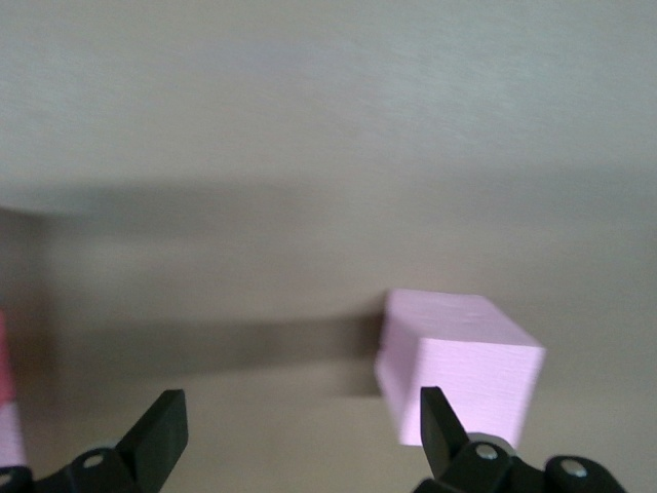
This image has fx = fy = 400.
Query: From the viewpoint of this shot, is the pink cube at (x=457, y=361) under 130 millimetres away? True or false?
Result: False.
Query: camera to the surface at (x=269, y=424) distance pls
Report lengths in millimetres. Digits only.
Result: 256
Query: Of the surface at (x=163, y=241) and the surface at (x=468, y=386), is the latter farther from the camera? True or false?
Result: False.
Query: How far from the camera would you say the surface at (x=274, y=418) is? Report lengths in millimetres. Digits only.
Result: 255
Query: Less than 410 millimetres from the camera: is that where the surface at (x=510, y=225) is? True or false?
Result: True.
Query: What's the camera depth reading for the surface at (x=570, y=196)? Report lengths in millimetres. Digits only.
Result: 231
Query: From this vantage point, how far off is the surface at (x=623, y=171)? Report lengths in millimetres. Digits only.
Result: 229
